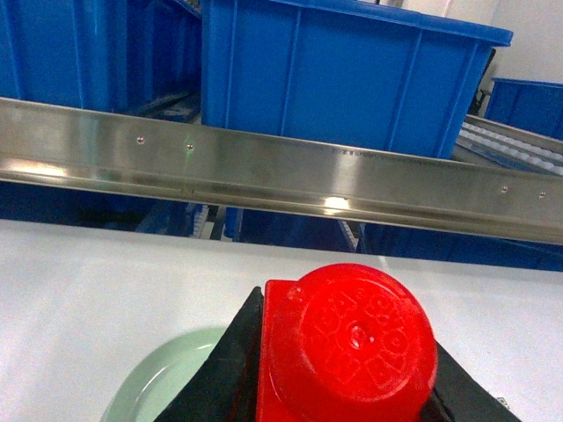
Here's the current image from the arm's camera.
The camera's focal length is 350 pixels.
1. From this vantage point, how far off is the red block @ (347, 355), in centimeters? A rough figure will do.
The camera sees the red block @ (347, 355) at a depth of 6 cm.
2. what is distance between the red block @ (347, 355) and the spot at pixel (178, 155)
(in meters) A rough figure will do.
The segment joining the red block @ (347, 355) and the spot at pixel (178, 155) has a length of 0.39 m.
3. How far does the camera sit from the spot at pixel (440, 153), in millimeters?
Looking through the camera, the spot at pixel (440, 153) is about 451 mm away.
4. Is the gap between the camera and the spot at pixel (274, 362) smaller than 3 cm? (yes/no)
no
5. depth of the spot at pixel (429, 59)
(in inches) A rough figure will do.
The spot at pixel (429, 59) is at a depth of 15 in.
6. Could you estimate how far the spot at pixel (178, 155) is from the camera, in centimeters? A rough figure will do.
The spot at pixel (178, 155) sits 41 cm from the camera.
